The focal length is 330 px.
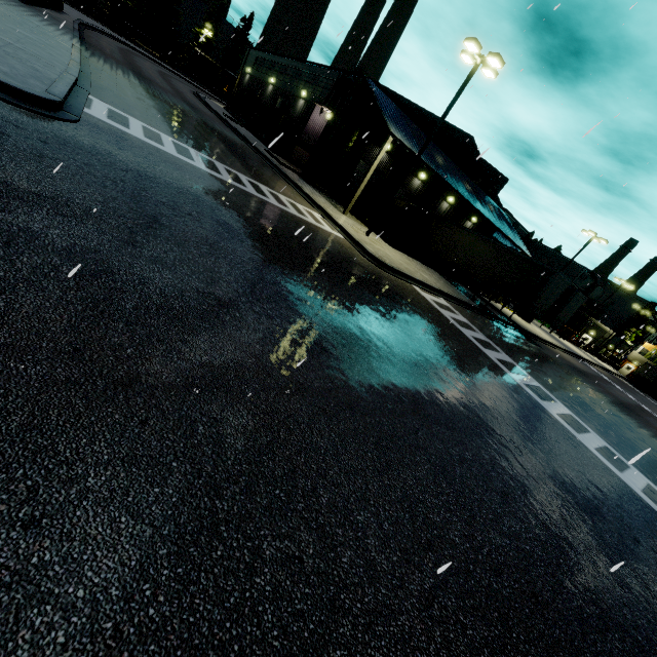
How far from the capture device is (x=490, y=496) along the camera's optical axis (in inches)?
197

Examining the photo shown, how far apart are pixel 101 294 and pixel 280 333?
2522 millimetres

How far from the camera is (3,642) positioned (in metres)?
1.62

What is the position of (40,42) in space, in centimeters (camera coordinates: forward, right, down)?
(1253, -1098, -1091)

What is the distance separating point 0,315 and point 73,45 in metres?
21.5

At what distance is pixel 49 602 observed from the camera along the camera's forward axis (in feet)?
5.90

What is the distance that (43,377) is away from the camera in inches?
109

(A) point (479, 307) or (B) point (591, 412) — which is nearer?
(B) point (591, 412)

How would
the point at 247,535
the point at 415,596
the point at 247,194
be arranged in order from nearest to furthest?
1. the point at 247,535
2. the point at 415,596
3. the point at 247,194

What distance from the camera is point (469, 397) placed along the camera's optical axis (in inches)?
312

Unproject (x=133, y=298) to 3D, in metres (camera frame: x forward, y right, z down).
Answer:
(4.18, -2.47, -0.38)

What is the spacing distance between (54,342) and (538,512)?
7.05 m

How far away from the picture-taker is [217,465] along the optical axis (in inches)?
117

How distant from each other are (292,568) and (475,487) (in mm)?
3494

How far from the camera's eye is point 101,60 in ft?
64.7

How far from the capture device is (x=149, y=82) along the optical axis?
2406 centimetres

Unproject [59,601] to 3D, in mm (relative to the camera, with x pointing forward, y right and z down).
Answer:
(1820, -1493, 1510)

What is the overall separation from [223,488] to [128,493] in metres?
0.72

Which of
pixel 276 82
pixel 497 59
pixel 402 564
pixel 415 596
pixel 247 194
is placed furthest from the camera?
pixel 276 82

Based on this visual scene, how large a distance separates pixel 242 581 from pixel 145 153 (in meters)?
10.9

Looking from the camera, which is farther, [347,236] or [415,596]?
[347,236]

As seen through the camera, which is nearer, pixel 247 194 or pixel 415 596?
pixel 415 596

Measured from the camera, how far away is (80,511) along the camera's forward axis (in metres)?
2.18
